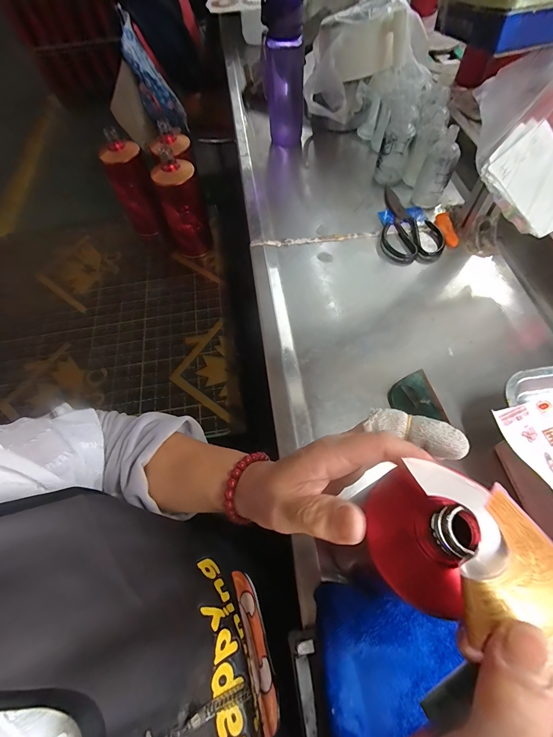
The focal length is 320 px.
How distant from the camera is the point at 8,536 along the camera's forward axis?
0.583ft

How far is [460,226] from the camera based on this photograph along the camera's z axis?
0.571m

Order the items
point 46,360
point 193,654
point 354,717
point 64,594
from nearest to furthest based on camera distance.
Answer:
point 64,594
point 193,654
point 354,717
point 46,360

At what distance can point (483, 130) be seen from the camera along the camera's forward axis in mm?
411

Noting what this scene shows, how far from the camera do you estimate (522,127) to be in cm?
39.4

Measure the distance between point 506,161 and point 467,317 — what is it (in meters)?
0.272

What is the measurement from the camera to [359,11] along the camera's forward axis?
577 millimetres

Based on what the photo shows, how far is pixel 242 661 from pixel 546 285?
0.664 meters

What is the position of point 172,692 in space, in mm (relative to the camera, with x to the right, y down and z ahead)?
(-56, 176, 174)

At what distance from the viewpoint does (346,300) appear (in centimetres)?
61.0

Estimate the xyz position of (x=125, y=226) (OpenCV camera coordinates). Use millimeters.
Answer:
(-372, -349, 791)

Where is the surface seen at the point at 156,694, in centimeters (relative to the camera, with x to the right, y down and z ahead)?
(-6.2, 16.9, 16.6)

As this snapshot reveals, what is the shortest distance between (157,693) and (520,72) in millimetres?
635

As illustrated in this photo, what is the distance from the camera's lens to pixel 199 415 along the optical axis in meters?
0.553

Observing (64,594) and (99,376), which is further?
(99,376)

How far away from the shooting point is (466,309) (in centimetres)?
61.2

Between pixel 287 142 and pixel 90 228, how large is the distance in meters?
0.537

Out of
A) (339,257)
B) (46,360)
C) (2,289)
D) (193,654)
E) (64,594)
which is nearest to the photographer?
(64,594)

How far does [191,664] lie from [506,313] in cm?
69.1

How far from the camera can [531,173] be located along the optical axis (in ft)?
1.378

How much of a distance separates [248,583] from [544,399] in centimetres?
38.5

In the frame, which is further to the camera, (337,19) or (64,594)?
(337,19)

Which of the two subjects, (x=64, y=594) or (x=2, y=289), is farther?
(x=2, y=289)
